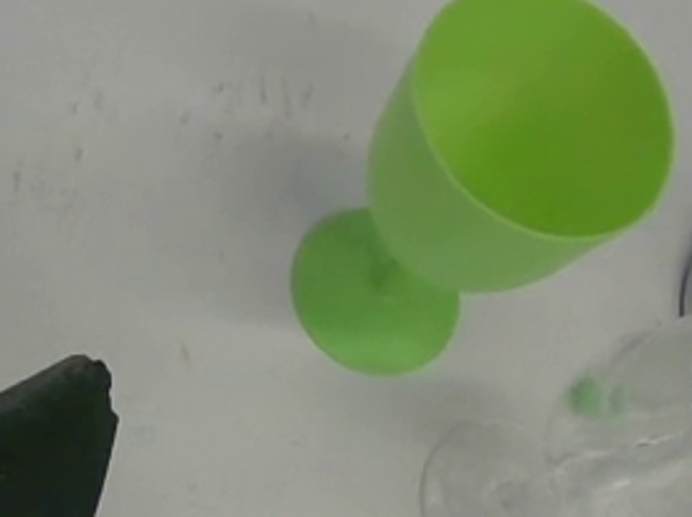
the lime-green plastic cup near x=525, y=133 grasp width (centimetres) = 7.1
